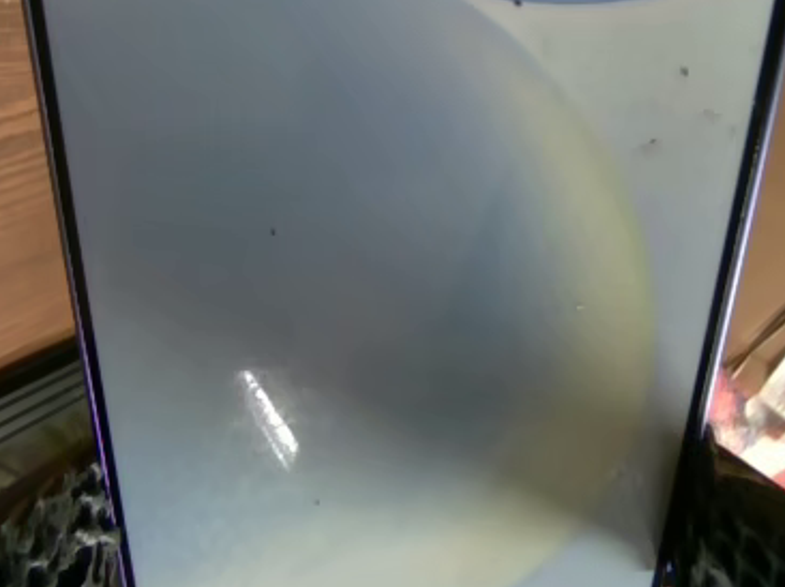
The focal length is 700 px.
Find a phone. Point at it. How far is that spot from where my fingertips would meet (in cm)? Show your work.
Where the fingertips would meet: pixel (400, 472), depth: about 9.5 cm
Phone: pixel (412, 50), depth: about 7.0 cm
Ahead = object depth - fingertip depth = 7.0 - 9.5 = -2.5 cm
Right of the fingertips: about 0.2 cm
Down from the fingertips: about -5.1 cm
Straight-line distance = sqrt(ahead^2 + right^2 + down^2) = sqrt((-2.5)^2 + 0.2^2 + (-5.1)^2) = 5.7 cm
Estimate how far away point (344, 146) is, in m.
0.07
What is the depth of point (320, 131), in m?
0.07
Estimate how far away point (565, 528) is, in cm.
9.1
